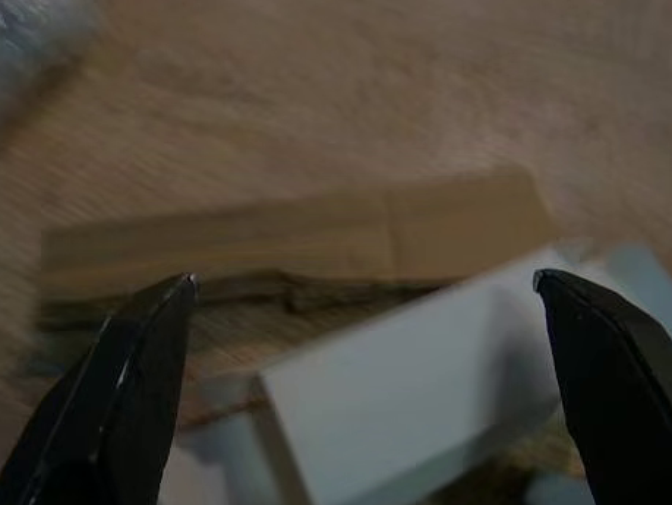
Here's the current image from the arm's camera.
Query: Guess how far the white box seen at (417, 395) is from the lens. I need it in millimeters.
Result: 112 mm or so.
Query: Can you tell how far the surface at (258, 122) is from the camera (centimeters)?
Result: Looks like 20.8 cm.
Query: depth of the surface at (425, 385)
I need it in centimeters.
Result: Close to 11.3 cm.
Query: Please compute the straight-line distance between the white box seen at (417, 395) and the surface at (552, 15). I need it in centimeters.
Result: Around 22.5 cm.
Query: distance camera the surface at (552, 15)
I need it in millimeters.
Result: I'd say 270 mm.
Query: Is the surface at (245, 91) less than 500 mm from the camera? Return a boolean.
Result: True
